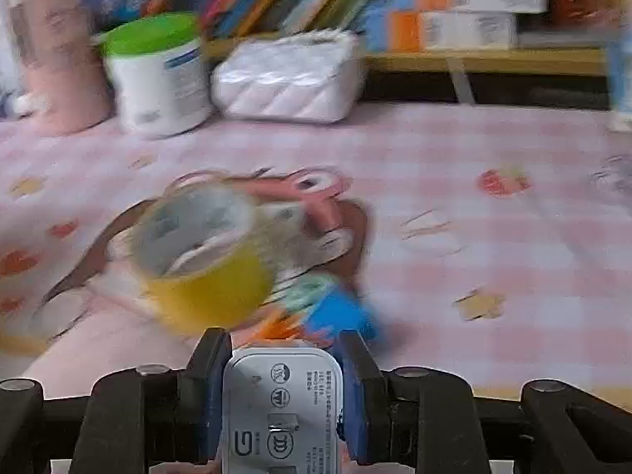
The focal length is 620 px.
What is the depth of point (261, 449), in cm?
11.9
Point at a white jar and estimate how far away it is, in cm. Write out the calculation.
Location: (154, 55)
Opposite edges: (113, 85), (204, 67)
Size in pixels = sqrt((204 - 113)^2 + (85 - 67)^2) = 93 px
Physical size ≈ 9.1 cm
Distance from the camera = focal length * physical size / size in pixels = 620 * 9.1 / 93 = 60.7 cm
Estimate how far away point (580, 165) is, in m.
0.46
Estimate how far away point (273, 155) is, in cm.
54.0
